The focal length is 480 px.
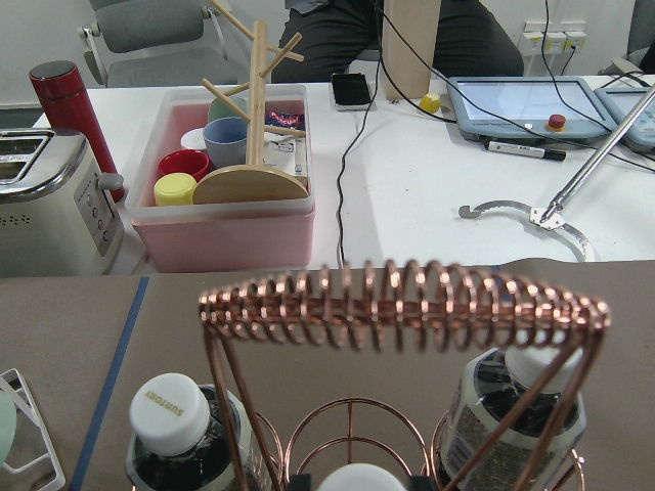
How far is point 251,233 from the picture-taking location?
2.061 ft

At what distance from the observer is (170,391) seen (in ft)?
0.68

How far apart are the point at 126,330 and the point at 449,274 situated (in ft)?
1.49

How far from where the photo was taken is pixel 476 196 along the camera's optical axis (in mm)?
802

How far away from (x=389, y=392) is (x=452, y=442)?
6.96 inches

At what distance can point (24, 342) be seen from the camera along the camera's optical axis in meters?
0.48

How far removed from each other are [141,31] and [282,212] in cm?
173.3

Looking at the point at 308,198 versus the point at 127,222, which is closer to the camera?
the point at 308,198

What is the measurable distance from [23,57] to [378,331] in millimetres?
2642

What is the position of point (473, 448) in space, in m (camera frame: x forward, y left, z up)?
(0.243, -0.074, -0.102)

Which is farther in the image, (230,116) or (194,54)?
(194,54)

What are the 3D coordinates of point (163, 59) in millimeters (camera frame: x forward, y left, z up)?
(2002, 693, 793)

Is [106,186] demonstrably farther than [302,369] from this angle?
Yes

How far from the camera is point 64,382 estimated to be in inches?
17.65

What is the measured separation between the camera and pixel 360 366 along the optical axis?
457 mm

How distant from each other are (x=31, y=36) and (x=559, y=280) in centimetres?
242.6

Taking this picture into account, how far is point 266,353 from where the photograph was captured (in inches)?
18.44

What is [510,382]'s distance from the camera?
0.742 feet

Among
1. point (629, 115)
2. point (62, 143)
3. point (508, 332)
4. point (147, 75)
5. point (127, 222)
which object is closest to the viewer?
point (508, 332)

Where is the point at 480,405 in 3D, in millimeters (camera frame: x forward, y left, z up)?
(232, -74, -77)

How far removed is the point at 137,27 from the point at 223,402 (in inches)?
85.33

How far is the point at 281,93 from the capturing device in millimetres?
831

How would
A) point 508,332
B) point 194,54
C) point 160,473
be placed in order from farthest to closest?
point 194,54 > point 160,473 > point 508,332
